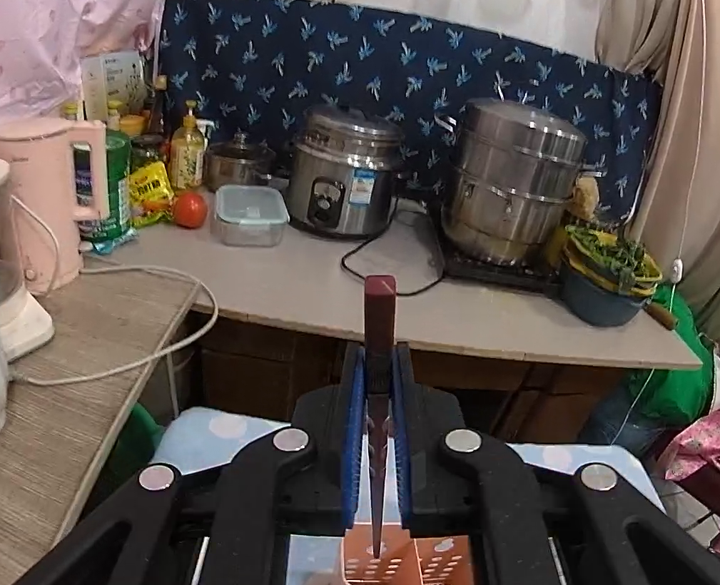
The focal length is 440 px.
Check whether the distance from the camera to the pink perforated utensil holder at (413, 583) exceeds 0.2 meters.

Yes

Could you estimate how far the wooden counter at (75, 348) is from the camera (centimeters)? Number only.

48.6

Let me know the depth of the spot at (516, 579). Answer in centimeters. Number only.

4.6

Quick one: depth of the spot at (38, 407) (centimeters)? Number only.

39.3

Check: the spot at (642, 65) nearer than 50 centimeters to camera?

No

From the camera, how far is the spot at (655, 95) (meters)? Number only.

0.973

